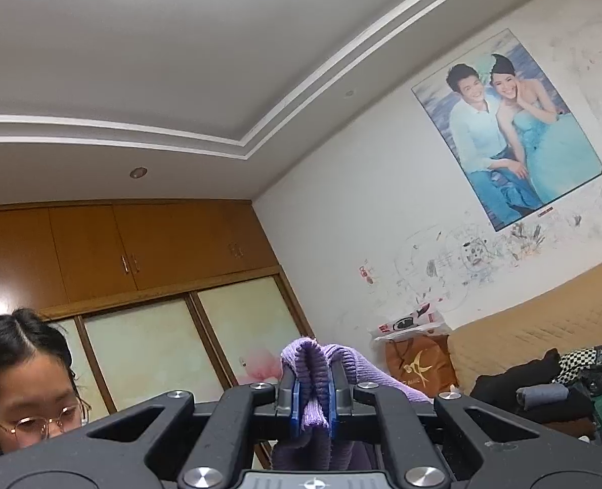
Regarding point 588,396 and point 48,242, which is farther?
point 48,242

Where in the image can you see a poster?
(508, 130)

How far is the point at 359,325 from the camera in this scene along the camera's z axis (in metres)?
2.36

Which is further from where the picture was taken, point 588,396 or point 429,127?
point 429,127

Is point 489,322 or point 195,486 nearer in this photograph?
point 195,486

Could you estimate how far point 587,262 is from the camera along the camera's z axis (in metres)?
1.54

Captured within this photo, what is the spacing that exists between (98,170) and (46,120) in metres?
0.45

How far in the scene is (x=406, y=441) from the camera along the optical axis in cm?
6.4

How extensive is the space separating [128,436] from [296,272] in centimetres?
259.8

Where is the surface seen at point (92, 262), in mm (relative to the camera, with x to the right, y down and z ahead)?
(-1056, 71, 1699)

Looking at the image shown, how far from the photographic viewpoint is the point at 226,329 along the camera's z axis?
212.2cm

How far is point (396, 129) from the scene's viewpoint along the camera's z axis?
7.183 feet

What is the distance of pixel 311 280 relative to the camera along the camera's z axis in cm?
259.1

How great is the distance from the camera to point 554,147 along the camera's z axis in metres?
1.63

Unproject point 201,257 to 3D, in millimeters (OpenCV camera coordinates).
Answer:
(-610, 71, 2243)

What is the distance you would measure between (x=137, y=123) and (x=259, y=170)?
3.204 feet

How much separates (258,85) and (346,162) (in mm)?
781

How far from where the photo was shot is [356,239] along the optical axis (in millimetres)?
2381
